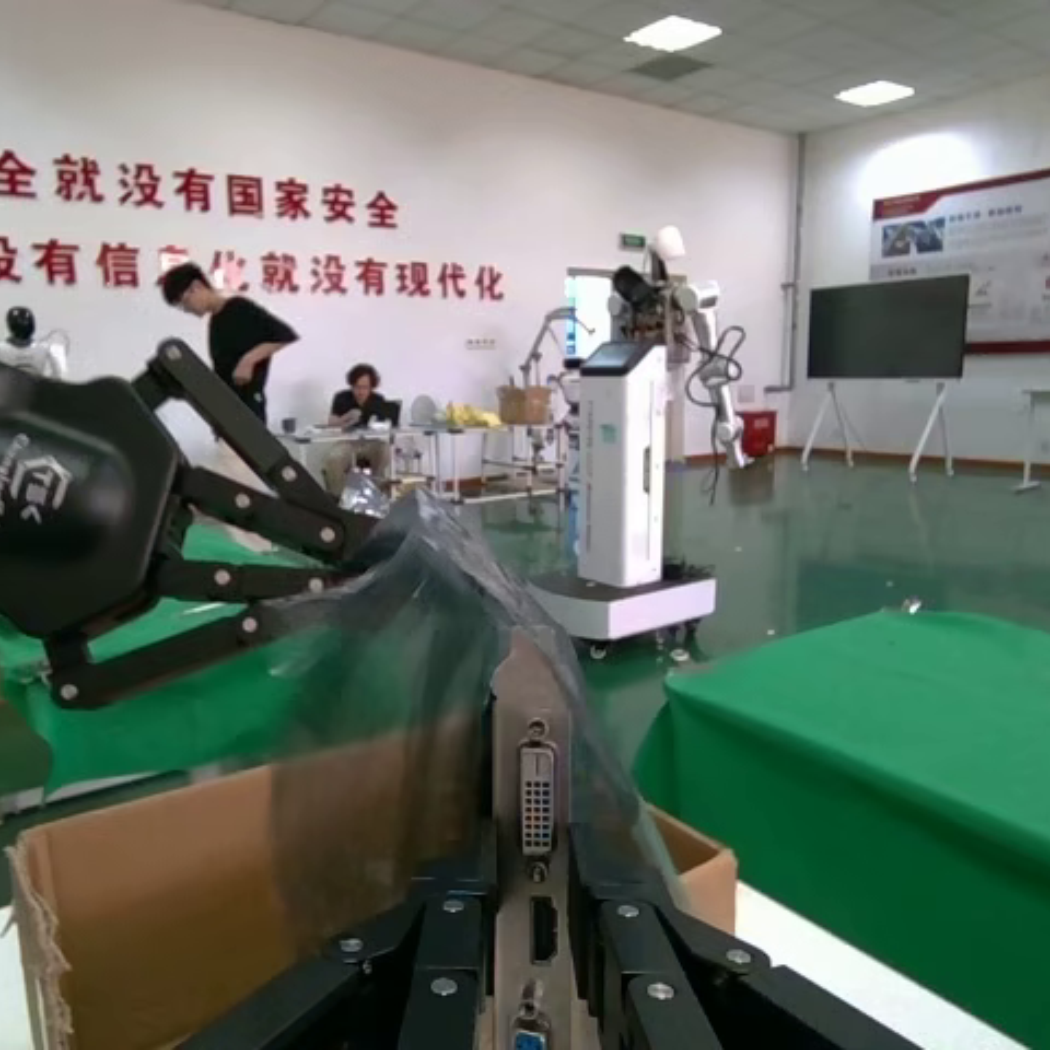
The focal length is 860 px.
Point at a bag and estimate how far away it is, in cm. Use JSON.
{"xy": [418, 659], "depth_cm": 17.3}
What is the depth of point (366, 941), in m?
0.108
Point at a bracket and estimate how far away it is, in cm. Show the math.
Pixel: (537, 766)
Edges: (497, 840), (567, 839)
Span in pixels = √((567 − 497)² + (840 − 839)²) = 70 px
Real span ≈ 1.2 cm
Depth = focal length × real span ÷ span in pixels = 860 × 1.2 ÷ 70 = 14.7 cm
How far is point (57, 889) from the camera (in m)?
0.469
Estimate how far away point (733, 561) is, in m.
4.551
